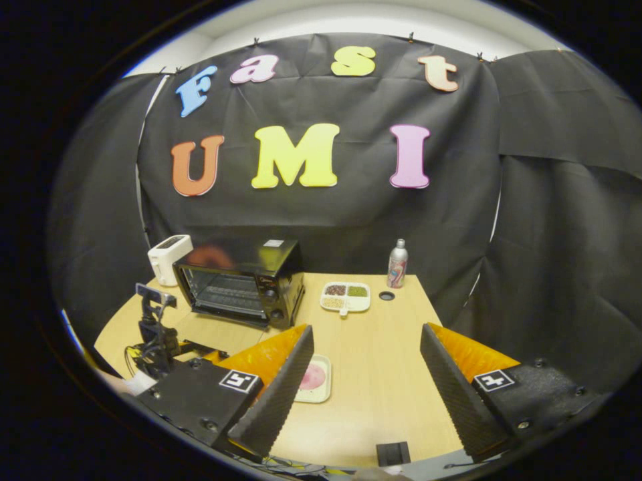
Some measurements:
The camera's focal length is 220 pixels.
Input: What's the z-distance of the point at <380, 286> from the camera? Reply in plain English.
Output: In this image, the depth of the point at <380, 286> is roughly 0.735 m.
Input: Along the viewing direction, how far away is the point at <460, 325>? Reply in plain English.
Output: The range from the camera to the point at <460, 325> is 0.930 m.
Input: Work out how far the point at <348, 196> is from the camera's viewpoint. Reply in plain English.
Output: The point at <348, 196> has a depth from the camera of 0.830 m.
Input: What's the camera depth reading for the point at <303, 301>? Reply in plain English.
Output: The distance from the camera to the point at <303, 301> is 0.675 m.
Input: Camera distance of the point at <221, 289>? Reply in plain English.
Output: The depth at the point at <221, 289> is 0.648 m.
